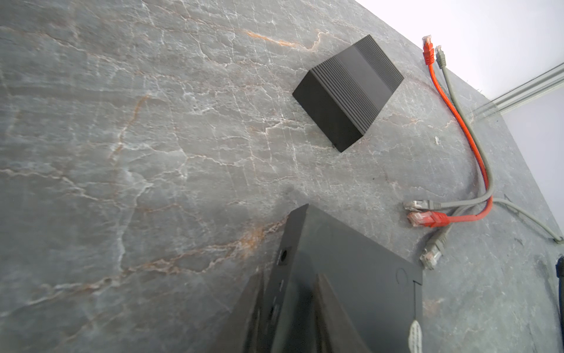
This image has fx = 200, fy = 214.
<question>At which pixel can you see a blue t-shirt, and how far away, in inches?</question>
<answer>Blue t-shirt not found</answer>
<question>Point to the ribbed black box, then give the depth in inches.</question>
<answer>(347, 91), 6.7 inches</answer>
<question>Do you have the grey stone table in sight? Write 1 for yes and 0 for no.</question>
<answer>1</answer>
